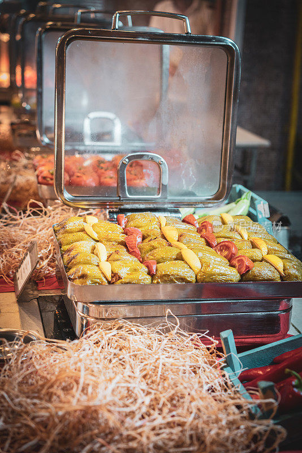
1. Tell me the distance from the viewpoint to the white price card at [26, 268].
It's roughly 1.225 m from the lens.
